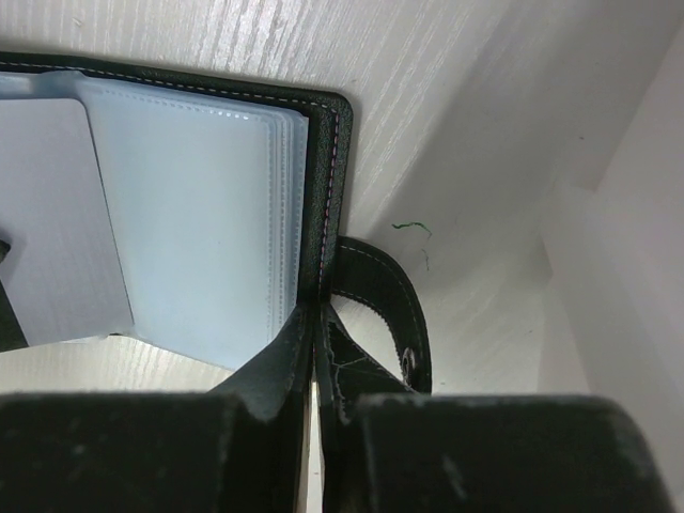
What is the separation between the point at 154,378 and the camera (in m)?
0.19

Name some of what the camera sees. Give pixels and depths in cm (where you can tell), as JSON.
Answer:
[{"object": "open card holder", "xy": [336, 182], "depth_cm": 12.5}, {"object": "clear sleeves", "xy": [199, 214]}]

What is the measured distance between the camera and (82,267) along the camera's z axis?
0.479ft

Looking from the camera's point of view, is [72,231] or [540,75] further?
[72,231]

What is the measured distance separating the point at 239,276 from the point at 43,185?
2.46 inches

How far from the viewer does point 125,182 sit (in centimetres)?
13.2

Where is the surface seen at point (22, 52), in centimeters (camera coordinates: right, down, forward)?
(-8.8, -5.6, 12.2)

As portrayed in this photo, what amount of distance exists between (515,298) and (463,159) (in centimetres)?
4.6

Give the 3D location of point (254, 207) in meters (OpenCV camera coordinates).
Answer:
(-0.024, -0.014, 0.128)

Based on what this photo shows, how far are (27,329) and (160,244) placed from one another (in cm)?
6.1

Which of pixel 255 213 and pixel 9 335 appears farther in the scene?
pixel 9 335

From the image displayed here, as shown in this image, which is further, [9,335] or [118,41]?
[9,335]

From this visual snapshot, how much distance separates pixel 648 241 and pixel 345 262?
78 mm

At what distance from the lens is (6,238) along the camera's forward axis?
0.441 ft

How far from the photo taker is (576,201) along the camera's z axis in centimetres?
11.7

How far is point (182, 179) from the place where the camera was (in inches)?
5.01

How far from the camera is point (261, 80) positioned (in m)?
0.12

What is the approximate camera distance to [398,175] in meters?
0.12
